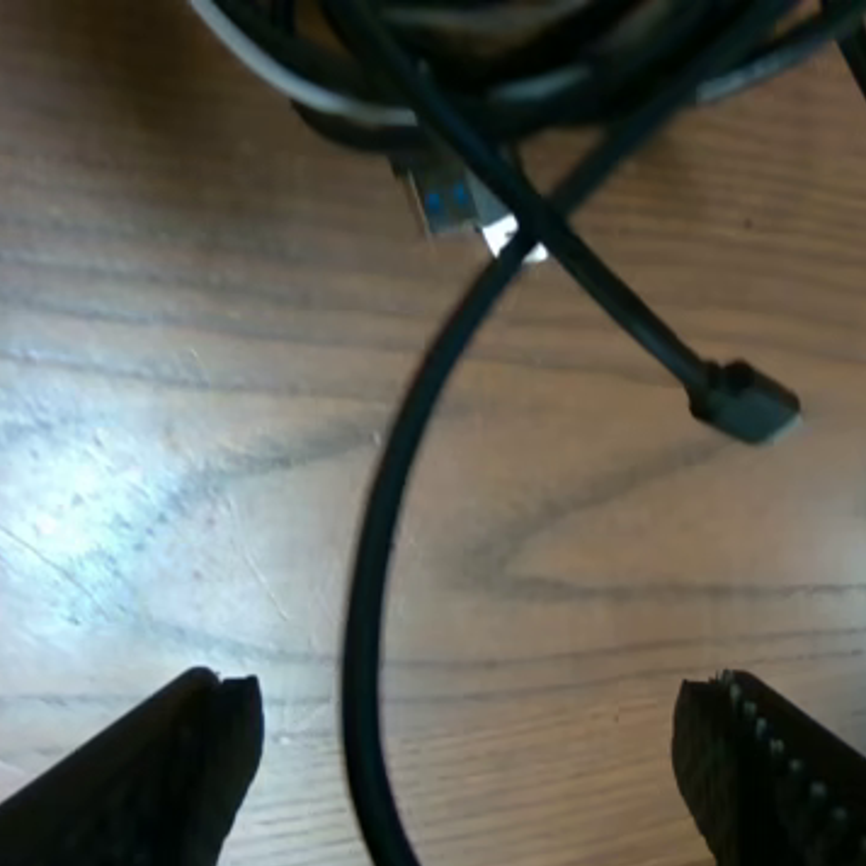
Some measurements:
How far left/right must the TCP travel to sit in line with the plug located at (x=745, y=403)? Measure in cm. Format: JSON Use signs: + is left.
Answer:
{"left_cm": -7.7}
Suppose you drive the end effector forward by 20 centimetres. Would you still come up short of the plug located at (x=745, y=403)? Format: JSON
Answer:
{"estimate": false}
